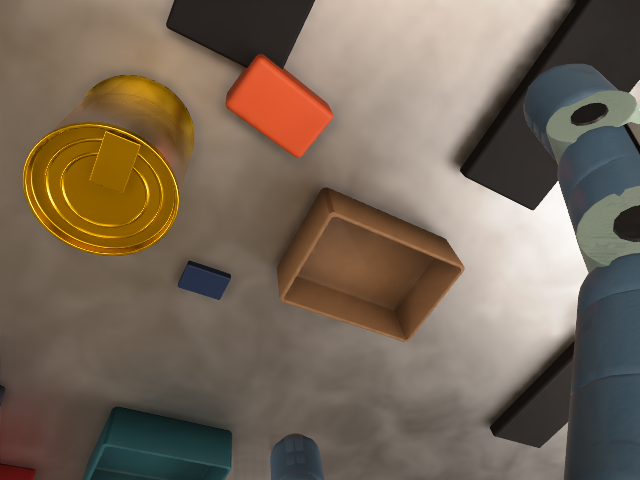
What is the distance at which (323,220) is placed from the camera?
0.279 metres

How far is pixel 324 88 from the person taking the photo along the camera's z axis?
272mm

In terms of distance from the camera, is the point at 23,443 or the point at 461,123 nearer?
the point at 461,123

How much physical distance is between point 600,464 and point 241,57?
237 millimetres

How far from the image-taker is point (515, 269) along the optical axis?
36.1 cm

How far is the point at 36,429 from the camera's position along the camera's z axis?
1.257 ft

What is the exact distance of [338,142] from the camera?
290 mm

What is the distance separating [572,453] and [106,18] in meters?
0.264

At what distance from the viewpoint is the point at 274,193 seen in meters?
0.302

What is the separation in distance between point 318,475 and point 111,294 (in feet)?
0.718

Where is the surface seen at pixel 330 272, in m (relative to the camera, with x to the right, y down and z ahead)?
(0.007, 0.022, 0.337)

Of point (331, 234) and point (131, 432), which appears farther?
point (131, 432)

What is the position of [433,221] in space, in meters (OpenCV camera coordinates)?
(0.077, -0.013, 0.329)

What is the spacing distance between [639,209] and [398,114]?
225 millimetres

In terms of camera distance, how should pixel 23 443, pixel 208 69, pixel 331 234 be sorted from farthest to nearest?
pixel 23 443 > pixel 331 234 > pixel 208 69

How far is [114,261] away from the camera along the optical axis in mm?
313

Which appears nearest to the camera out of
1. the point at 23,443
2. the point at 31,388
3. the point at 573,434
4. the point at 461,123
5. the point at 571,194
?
the point at 573,434

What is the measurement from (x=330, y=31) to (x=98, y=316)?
239 millimetres

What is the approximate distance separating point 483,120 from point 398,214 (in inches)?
3.06

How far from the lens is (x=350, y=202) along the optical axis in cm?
30.1

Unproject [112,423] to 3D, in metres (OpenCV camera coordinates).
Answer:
(-0.156, 0.138, 0.366)

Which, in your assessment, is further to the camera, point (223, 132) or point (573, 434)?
point (223, 132)

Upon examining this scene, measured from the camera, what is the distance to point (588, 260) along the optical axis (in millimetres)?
73
